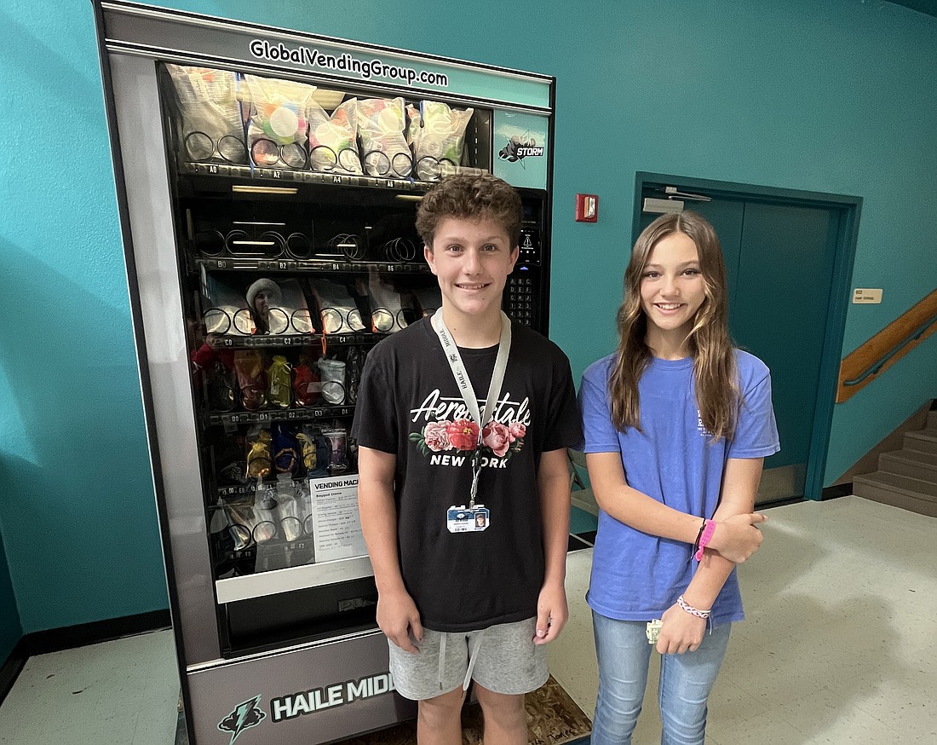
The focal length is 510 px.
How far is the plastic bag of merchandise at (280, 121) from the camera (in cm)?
129.5
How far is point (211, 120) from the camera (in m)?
1.275
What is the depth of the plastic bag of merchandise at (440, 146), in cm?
141.6
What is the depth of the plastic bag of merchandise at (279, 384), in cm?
152.9
